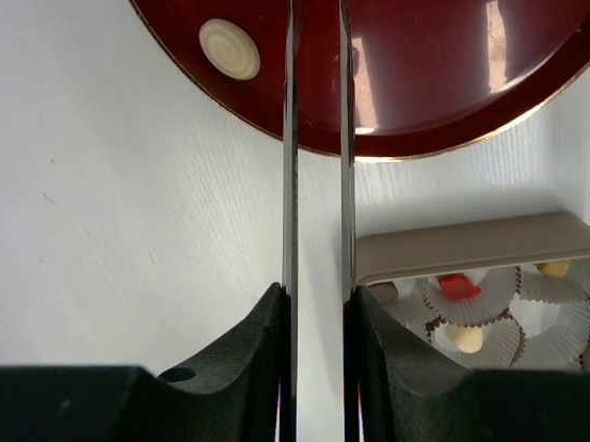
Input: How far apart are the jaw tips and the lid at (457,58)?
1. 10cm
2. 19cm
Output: 2.
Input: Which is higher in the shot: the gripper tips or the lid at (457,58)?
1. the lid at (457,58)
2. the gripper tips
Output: 1.
